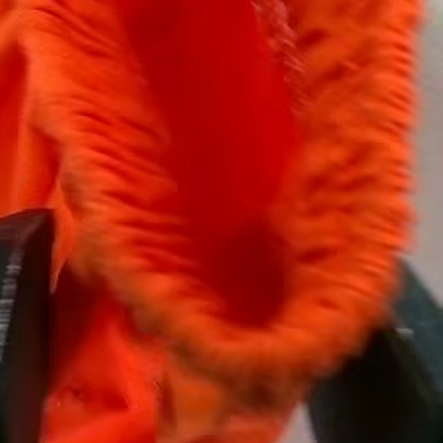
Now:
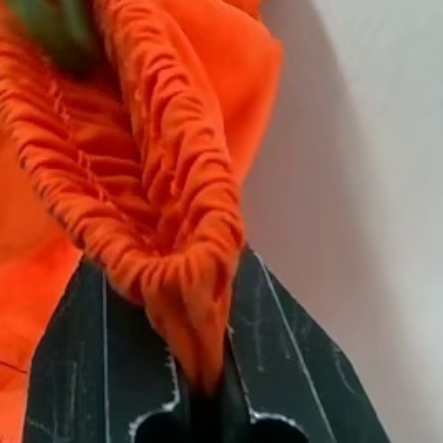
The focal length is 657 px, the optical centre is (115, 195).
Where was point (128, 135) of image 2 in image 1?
moved
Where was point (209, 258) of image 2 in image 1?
moved
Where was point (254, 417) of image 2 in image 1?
on the gripper
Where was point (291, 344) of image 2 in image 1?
on the gripper
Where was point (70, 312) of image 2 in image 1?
on the gripper
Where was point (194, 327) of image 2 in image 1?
moved
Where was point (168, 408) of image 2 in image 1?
on the gripper
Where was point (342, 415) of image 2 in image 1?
on the gripper
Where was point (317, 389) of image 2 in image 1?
on the gripper
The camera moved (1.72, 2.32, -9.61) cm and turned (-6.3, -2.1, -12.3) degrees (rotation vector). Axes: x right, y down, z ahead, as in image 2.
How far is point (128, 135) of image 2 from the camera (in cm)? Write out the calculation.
Match in image 1: it moved, so can't triangulate
Depth by eye ≈ 7.9 cm
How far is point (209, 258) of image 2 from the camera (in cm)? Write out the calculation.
Match in image 1: it moved, so can't triangulate
Depth by eye ≈ 6.5 cm
